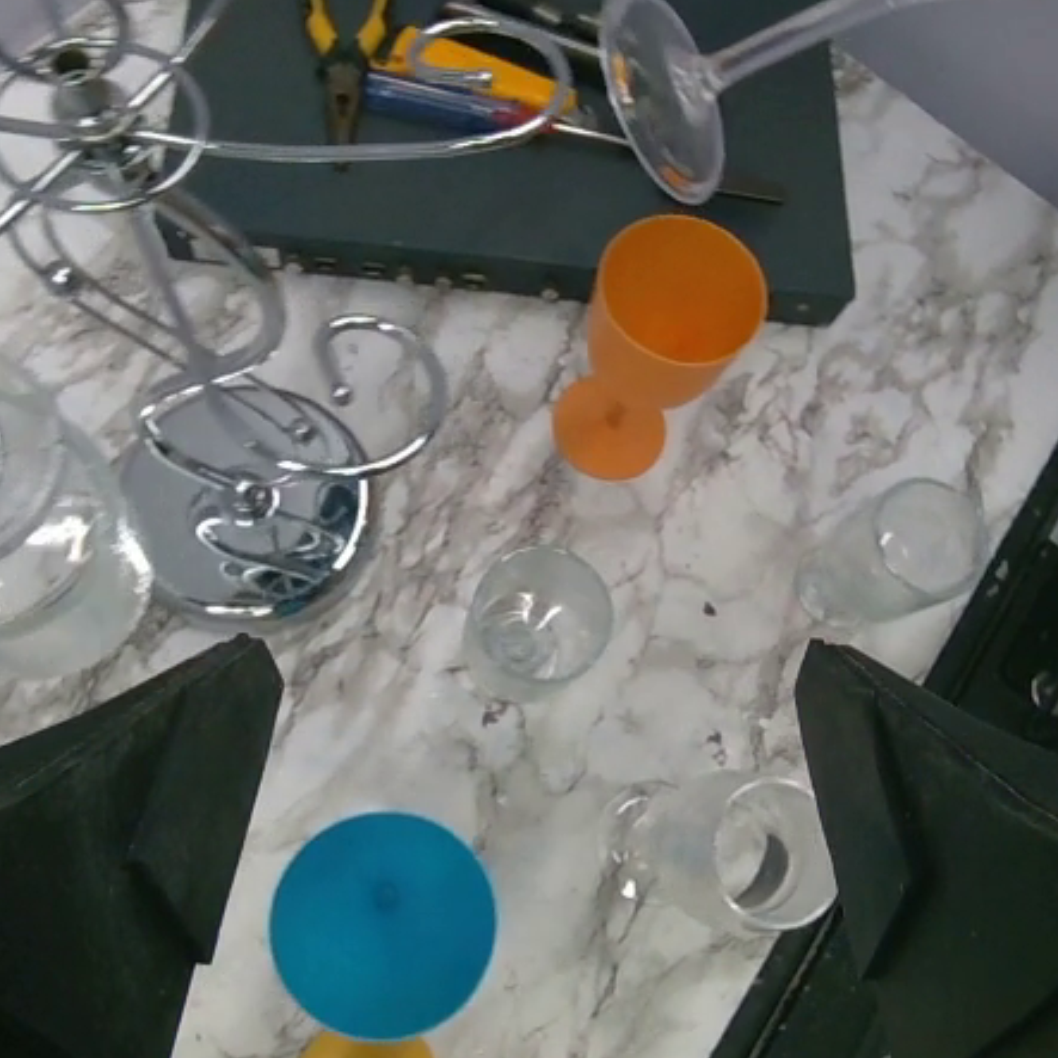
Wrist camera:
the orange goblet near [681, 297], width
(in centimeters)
7.1 cm

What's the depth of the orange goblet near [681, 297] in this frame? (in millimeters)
500 mm

